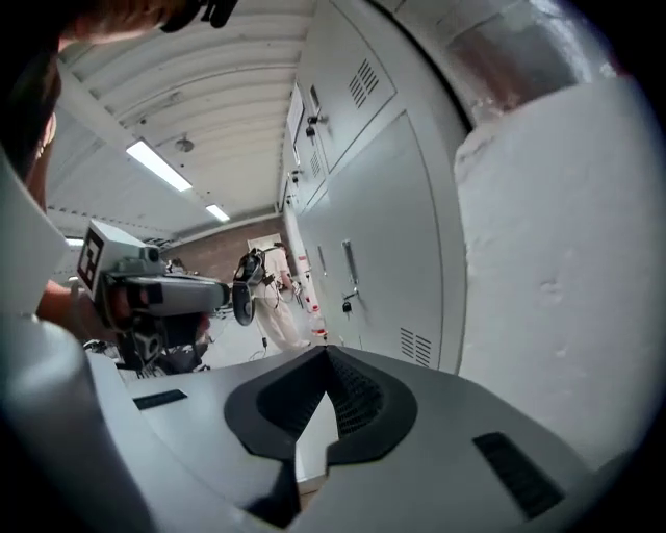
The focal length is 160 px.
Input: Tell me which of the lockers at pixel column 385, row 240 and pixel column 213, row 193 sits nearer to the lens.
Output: lockers at pixel column 385, row 240
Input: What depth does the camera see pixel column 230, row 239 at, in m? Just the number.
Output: 4.300
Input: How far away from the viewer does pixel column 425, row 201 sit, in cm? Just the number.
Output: 15.5
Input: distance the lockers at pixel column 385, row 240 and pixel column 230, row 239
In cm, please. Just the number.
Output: 520.1
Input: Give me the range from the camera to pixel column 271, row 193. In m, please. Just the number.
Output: 3.574
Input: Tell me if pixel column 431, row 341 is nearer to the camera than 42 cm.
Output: Yes.
